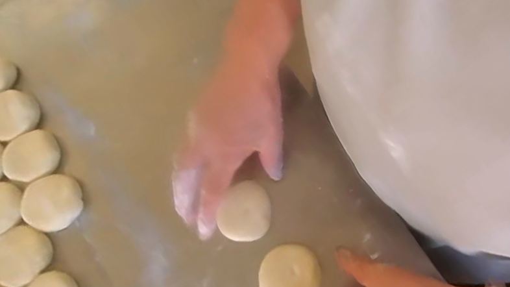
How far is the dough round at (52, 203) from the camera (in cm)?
46.8
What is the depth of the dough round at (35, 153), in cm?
48.1
